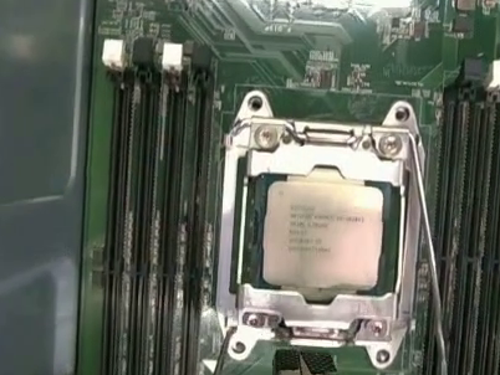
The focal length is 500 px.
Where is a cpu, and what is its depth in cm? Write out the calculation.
Location: (325, 236)
Edges: (264, 230), (381, 239)
Apparent size = √((381 − 264)² + (239 − 230)²) = 117 px
True size ≈ 4.4 cm
Depth = focal length × true size ÷ apparent size = 500 × 4.4 ÷ 117 = 18.8 cm
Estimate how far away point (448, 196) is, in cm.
19.0
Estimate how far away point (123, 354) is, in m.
0.19
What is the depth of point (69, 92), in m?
0.18
